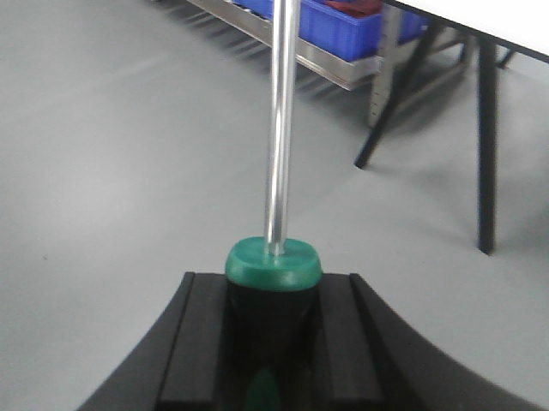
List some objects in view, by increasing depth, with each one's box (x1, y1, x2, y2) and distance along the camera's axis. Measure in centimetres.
blue plastic bin: [234, 0, 427, 62], 153.0 cm
metal shelf rack: [188, 0, 473, 126], 163.8 cm

